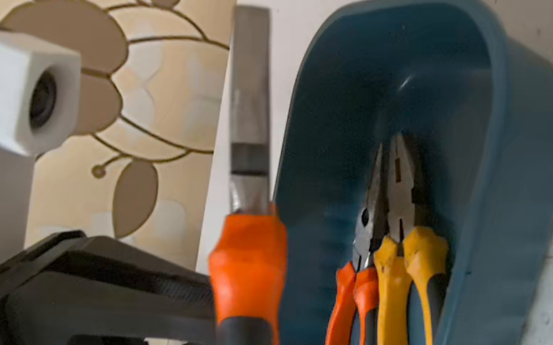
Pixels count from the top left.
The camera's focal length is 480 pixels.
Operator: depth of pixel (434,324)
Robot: 8.9 inches.
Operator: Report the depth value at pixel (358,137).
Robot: It's roughly 12.5 inches from the lens.
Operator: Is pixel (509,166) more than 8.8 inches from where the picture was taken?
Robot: no
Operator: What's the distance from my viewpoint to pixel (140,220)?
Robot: Maybe 27.5 inches.
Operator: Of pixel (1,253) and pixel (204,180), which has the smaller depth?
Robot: Closer: pixel (1,253)
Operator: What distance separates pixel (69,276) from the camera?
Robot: Maybe 6.4 inches.
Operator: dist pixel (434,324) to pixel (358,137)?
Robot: roughly 5.2 inches
